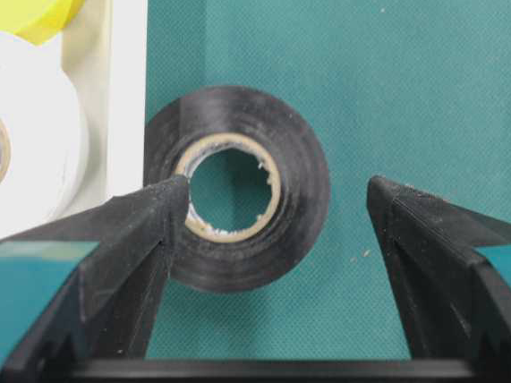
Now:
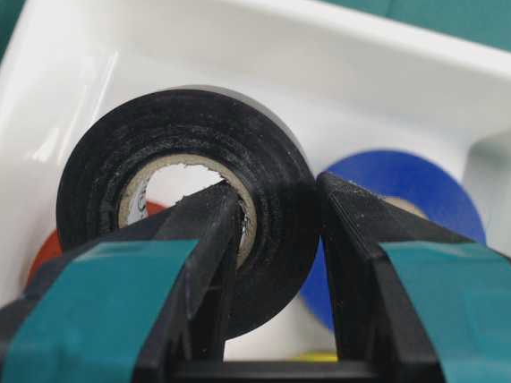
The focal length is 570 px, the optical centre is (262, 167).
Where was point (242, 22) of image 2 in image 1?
out of view
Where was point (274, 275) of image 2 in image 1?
moved
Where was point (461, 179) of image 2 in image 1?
out of view
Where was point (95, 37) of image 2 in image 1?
out of view
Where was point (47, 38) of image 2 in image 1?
out of view
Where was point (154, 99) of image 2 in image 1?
moved
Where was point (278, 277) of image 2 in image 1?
moved
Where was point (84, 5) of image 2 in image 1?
out of view
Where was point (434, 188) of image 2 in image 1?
out of view
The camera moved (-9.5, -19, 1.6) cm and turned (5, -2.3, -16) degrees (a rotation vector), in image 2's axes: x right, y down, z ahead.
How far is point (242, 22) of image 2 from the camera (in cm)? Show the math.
In image 1: out of view, so can't triangulate
Estimated depth: about 20.8 cm
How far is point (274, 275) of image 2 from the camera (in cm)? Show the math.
In image 1: it moved, so can't triangulate
Estimated depth: about 15.4 cm
